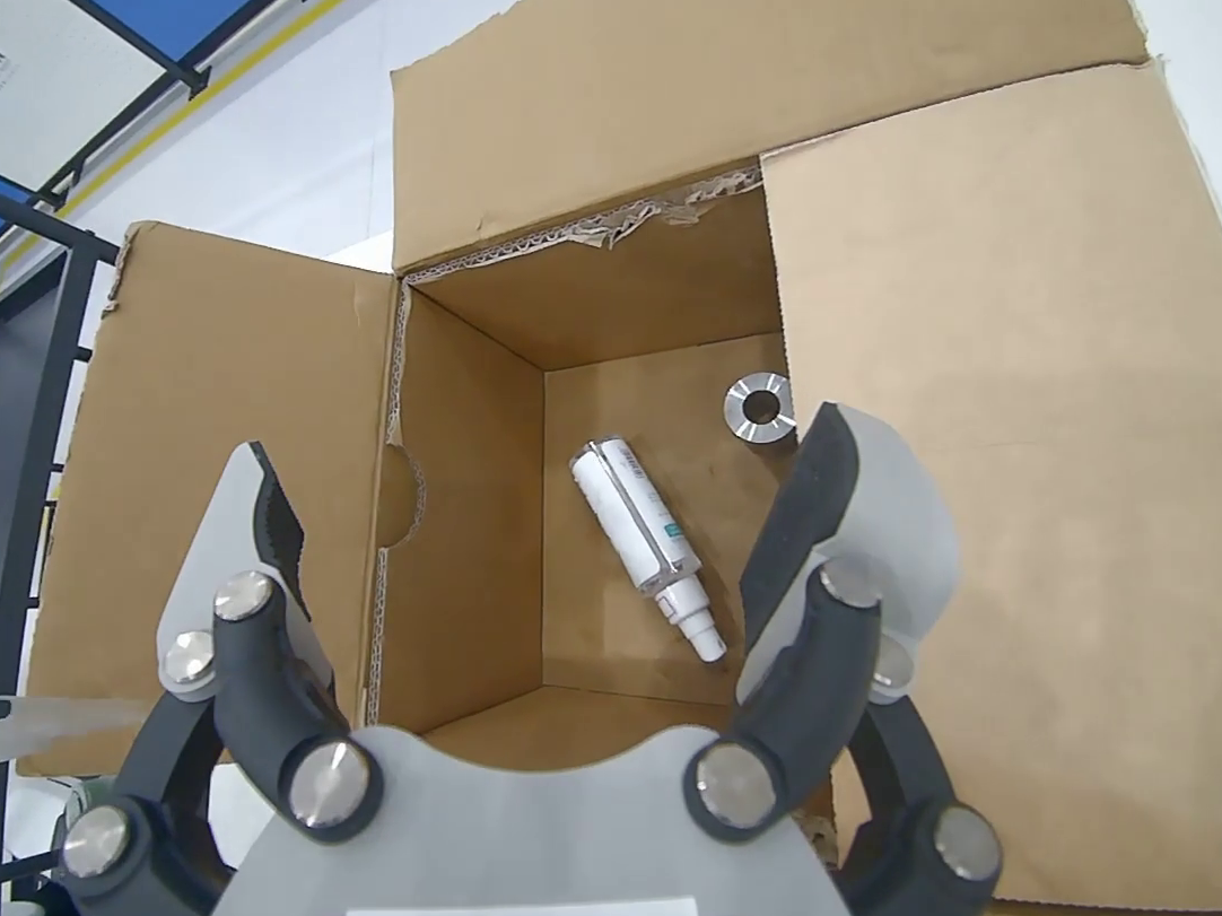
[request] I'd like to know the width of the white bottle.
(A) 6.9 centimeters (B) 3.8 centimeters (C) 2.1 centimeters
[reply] B
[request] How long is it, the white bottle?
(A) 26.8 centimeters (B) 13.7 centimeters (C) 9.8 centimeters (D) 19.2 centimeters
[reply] B
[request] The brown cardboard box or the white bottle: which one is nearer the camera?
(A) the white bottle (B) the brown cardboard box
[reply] B
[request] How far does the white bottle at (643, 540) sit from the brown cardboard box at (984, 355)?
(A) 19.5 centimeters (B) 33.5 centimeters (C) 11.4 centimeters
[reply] A
